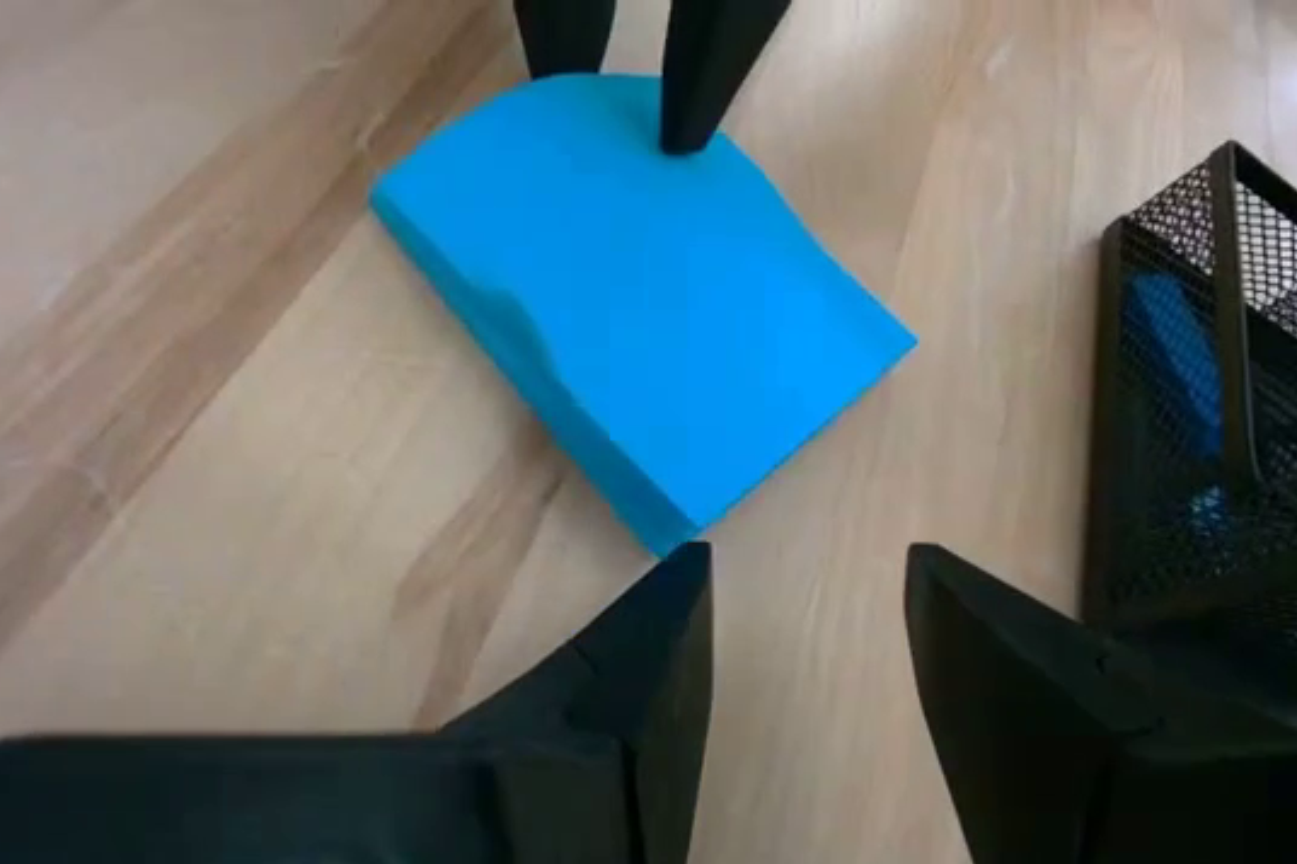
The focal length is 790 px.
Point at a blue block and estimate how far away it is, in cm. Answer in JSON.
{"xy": [673, 325], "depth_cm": 12.3}
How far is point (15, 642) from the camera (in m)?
0.087
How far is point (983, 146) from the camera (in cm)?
21.4
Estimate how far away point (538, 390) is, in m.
0.117
